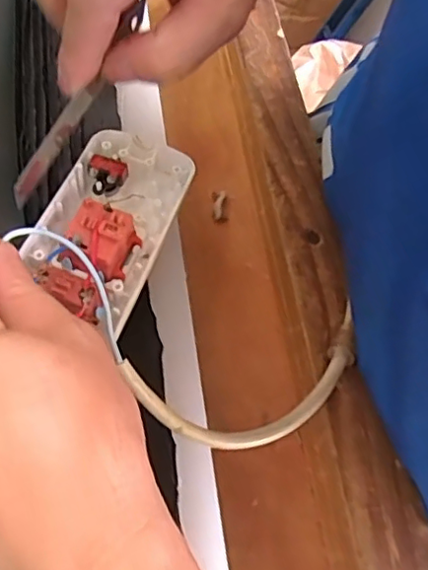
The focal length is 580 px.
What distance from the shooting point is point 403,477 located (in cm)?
29.9

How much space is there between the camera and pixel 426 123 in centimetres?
23.9

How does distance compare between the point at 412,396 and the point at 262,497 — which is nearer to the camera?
the point at 412,396

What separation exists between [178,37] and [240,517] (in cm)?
23.4

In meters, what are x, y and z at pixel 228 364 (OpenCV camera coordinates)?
(0.006, 0.043, 0.350)

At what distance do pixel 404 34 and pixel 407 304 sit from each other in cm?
11.6

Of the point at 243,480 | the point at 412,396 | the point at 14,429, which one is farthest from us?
the point at 243,480

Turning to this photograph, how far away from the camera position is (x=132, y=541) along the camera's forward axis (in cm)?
15.4

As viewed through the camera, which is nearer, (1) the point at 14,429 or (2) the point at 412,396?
(1) the point at 14,429

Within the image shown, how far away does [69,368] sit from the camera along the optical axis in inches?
6.62

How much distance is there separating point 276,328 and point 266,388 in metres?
0.034

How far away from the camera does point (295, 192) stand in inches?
13.84

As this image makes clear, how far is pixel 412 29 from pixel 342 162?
8.4 centimetres

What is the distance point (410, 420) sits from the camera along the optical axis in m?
0.278

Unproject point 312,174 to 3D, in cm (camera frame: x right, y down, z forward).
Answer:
(5.9, -7.0, 35.9)

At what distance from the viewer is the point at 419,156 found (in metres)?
0.246

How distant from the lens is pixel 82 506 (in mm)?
155

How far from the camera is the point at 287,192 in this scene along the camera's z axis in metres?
0.352

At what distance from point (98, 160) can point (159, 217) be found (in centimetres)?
4.3

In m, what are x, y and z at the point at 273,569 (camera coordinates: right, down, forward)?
(0.026, 0.134, 0.315)

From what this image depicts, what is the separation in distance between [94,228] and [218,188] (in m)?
0.142

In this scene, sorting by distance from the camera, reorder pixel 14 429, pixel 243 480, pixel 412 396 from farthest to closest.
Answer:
pixel 243 480
pixel 412 396
pixel 14 429
